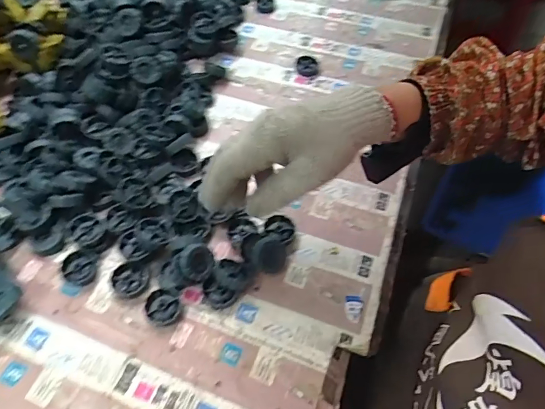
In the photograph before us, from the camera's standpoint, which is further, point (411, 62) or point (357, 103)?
point (411, 62)

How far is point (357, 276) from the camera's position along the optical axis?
0.465m

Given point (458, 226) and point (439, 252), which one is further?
point (458, 226)

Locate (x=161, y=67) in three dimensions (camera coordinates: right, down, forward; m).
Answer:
(-0.154, -0.189, 0.575)

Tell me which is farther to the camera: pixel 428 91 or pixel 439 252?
pixel 439 252

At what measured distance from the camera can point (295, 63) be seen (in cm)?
65.0

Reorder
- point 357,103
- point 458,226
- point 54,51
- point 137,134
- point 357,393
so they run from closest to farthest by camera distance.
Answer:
point 357,103 < point 357,393 < point 137,134 < point 54,51 < point 458,226

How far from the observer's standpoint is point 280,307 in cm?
44.7

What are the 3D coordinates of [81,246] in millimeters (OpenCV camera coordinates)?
(-213, 46, 464)

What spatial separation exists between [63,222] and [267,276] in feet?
0.801

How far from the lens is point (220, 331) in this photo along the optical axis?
0.431 metres

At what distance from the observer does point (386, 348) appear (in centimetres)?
47.7

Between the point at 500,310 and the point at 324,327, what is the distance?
0.575 feet

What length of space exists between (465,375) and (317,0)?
24.78 inches

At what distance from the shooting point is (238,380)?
1.327 ft

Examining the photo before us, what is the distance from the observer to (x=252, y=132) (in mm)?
358

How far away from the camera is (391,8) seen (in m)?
0.726

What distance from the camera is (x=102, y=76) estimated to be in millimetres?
546

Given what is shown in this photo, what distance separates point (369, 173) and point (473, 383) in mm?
212

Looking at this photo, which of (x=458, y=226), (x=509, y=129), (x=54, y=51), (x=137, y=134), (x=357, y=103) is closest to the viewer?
(x=357, y=103)

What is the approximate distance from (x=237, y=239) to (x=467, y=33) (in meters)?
1.325

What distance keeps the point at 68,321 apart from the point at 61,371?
49 mm

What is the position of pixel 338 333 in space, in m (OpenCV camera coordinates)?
(0.068, 0.133, 0.429)
